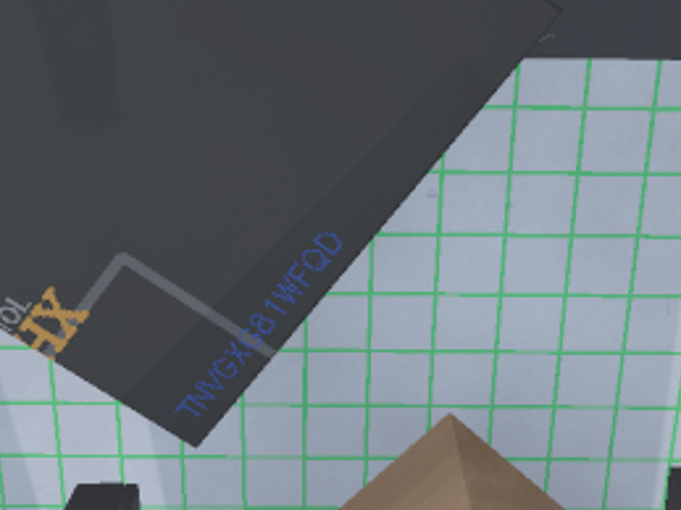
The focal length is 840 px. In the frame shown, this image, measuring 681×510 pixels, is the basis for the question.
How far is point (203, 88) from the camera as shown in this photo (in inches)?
5.05

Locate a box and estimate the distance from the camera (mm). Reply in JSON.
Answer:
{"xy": [145, 53], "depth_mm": 126}

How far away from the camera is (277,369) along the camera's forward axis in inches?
7.09

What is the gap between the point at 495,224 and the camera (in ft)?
0.546

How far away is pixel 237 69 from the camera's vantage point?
0.417 ft

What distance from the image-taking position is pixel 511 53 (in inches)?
4.98
